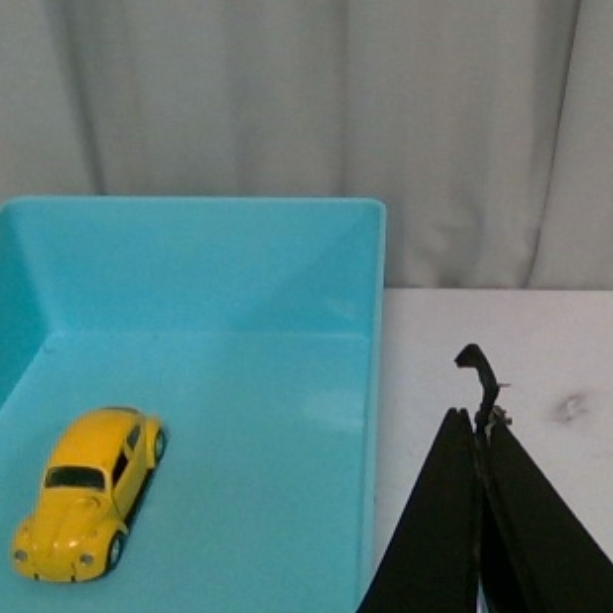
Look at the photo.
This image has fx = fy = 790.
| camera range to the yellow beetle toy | 36.6 centimeters |
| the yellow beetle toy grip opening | 4.6 centimeters |
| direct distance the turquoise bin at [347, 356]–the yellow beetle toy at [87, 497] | 19.5 centimeters |
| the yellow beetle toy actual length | 8.8 centimeters |
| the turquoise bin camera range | 51.9 centimeters |
